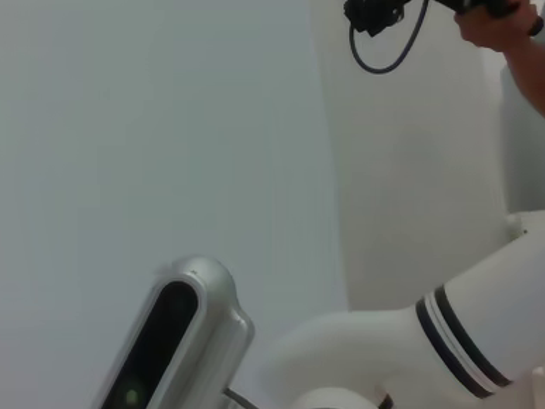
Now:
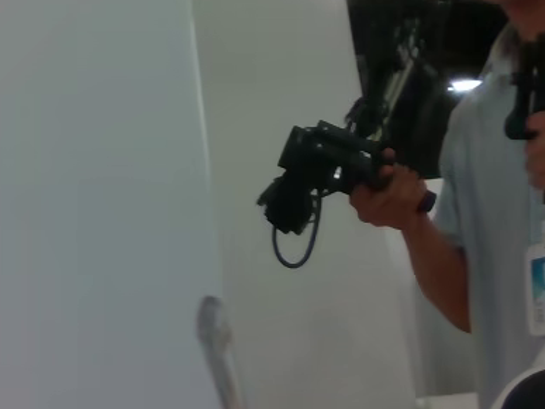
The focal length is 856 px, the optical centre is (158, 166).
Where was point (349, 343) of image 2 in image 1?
[436, 161]
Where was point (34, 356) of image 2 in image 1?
[131, 165]
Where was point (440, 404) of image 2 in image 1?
[531, 219]
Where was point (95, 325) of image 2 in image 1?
[189, 134]
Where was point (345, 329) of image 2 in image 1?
[432, 147]
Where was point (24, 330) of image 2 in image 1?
[120, 141]
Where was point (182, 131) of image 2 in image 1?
out of view
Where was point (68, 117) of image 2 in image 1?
out of view
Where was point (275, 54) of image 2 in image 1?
out of view
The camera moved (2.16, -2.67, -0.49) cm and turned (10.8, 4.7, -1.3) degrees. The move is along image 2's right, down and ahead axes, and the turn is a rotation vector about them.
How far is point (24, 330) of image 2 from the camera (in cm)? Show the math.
Same point in image 1: (120, 141)
Lens distortion: small
With the camera's turn undone = (120, 141) rotated by (-10.8, -4.7, 1.3) degrees = (47, 302)
Disparity in y = 302 − 330 = -28 px
Pixels from centre = 302 − 166 = 136 px
Depth = (focal length × move down − pixels from centre × move ahead) ÷ disparity = (856 × (-2.67) − 136 × (-0.49)) ÷ (-28) = (-2285.52 − (-66.64)) ÷ (-28) = -2218.88 ÷ (-28) = 79.2 cm
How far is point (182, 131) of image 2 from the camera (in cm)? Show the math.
Same point in image 1: out of view, so can't triangulate
Depth by eye ≈ 81.6 cm
